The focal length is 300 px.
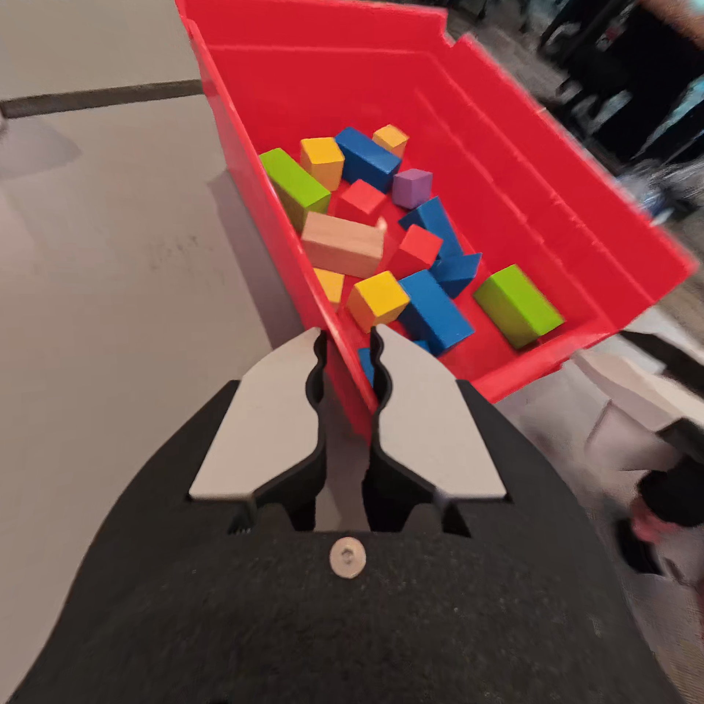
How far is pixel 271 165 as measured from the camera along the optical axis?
232 mm

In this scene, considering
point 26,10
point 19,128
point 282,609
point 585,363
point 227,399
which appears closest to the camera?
point 282,609

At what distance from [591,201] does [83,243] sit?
35.7 cm

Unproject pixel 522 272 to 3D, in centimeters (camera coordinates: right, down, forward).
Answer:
(14.6, -6.9, 25.4)

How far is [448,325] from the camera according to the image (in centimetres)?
21.0

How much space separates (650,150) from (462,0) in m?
2.494

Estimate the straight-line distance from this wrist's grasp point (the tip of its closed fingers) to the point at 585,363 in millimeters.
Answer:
141

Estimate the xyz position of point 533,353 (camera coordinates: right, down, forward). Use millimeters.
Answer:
(116, 1, 189)

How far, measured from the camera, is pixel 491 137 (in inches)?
9.49

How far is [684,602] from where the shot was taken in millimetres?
198

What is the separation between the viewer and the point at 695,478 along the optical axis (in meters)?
0.141

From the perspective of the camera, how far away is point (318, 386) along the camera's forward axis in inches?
4.04

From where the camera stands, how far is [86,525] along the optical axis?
152 millimetres

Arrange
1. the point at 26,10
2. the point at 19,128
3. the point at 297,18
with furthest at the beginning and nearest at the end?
the point at 26,10 > the point at 19,128 > the point at 297,18

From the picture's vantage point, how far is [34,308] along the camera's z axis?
186 mm

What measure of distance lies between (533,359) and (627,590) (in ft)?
0.543

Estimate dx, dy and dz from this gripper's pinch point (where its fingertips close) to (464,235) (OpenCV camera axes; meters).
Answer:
(0.111, -0.104, 0.145)

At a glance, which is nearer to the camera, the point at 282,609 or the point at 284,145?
the point at 282,609

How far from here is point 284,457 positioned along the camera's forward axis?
70 millimetres

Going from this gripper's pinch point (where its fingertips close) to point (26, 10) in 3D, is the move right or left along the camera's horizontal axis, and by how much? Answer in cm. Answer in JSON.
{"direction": "left", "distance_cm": 31.5}

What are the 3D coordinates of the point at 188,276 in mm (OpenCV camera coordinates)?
(-120, -56, 218)

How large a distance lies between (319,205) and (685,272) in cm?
24.1

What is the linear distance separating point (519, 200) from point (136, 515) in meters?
0.297

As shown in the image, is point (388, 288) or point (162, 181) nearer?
point (388, 288)

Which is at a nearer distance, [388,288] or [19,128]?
[388,288]

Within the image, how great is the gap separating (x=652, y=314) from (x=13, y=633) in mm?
527

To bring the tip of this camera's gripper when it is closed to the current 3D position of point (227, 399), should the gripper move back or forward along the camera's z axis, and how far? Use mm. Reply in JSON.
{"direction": "back", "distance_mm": 57}
